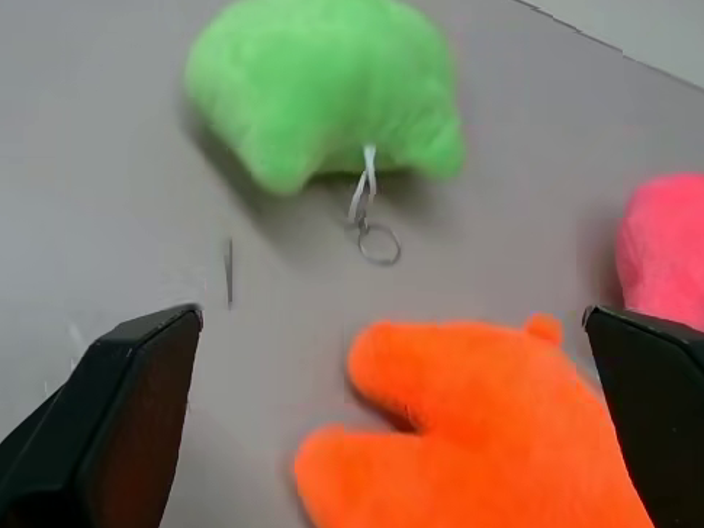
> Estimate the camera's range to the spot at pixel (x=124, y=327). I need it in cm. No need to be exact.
~9 centimeters
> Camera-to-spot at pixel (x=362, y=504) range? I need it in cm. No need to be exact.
~15 centimeters
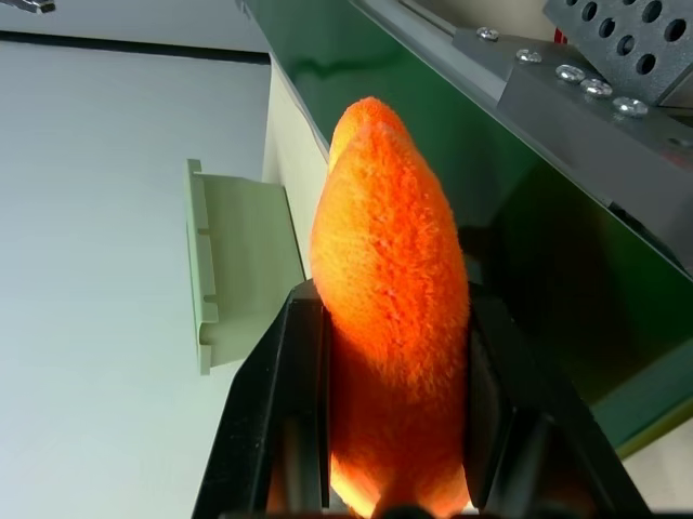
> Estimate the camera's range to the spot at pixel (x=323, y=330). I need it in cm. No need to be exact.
~7 centimeters
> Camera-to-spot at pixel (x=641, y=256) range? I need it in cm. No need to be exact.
~9 centimeters
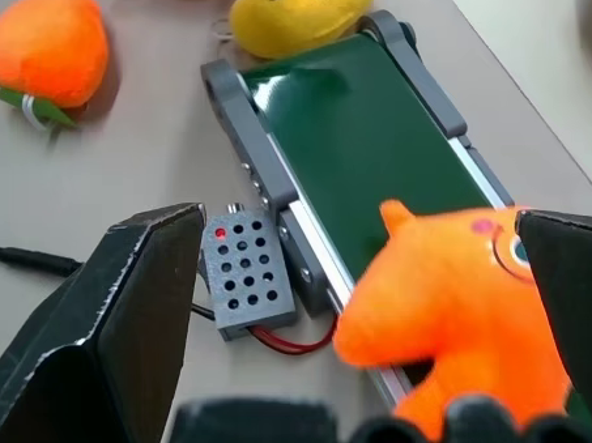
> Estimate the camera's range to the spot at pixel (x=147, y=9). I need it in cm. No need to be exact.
~36 centimeters
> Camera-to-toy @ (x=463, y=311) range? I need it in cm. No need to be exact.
~18 centimeters
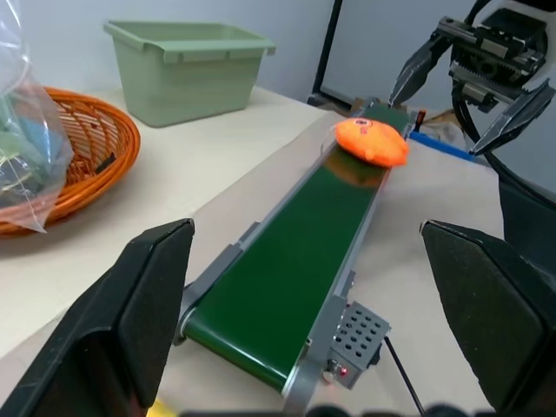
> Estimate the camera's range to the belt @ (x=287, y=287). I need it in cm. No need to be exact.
~27 centimeters
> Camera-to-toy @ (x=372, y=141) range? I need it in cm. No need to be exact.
~43 centimeters
